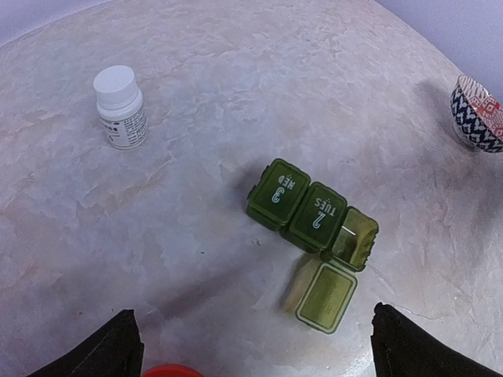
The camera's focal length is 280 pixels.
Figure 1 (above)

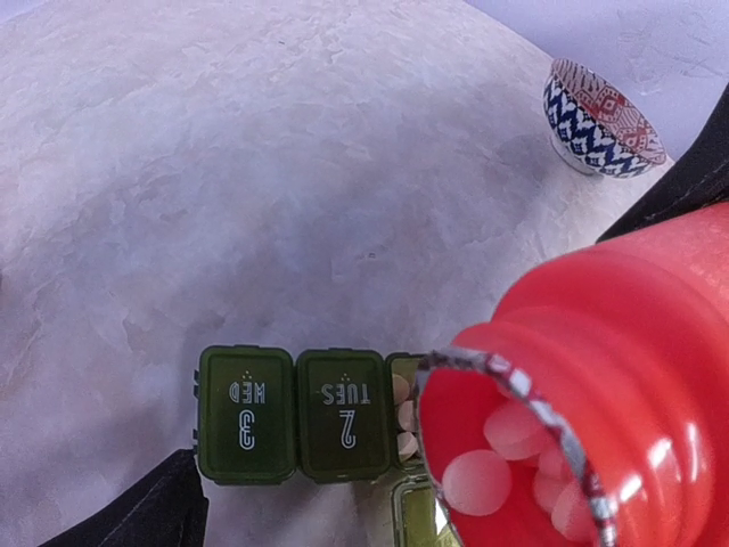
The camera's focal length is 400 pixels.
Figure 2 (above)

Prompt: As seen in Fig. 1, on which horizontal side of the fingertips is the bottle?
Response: Left

